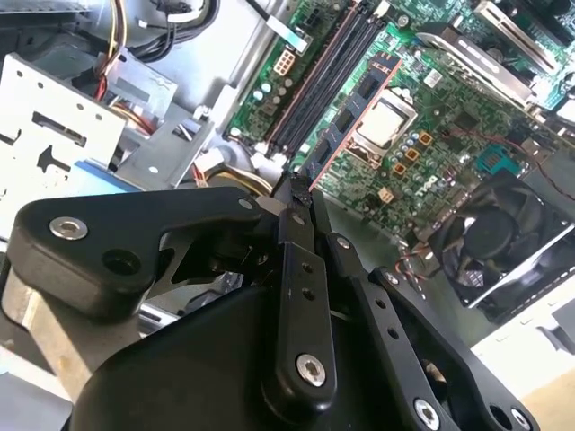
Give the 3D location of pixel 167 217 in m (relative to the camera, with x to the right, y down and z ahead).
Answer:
(-0.029, 0.001, 0.087)

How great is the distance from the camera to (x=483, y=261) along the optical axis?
0.28 meters

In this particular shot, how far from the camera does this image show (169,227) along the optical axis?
85 mm

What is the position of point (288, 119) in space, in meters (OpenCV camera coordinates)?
(0.002, -0.087, 0.326)

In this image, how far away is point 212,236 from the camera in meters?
0.10

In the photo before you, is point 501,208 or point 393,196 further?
point 393,196

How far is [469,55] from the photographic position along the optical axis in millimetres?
240

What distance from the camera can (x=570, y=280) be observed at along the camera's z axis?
231 millimetres

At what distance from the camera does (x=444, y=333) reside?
9.6cm

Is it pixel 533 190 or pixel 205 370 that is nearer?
pixel 205 370

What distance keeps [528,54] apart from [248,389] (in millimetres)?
352

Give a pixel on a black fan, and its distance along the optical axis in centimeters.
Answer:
(490, 239), 28.0 centimeters

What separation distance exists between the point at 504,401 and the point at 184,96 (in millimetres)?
338

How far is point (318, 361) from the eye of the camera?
2.56 inches

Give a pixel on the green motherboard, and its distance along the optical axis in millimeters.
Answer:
(450, 100), 323 millimeters

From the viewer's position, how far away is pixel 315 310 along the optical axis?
7.9 cm

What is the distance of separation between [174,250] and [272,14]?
0.28 meters

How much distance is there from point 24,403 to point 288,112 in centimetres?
42.2

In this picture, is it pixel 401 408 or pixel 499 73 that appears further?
pixel 499 73
